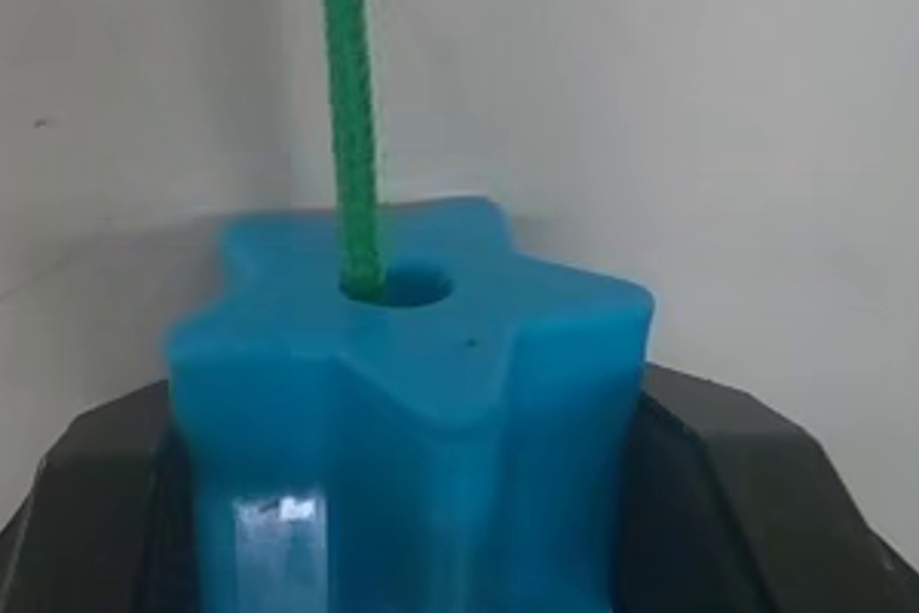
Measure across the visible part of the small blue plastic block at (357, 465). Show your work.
Actual size: about 3.1 cm
Endpoints: (186, 441), (617, 502)
Size in pixels = sqrt((617 - 186)^2 + (502 - 441)^2) = 435 px
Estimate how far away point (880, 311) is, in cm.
10.8
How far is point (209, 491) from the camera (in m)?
0.08
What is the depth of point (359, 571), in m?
0.08
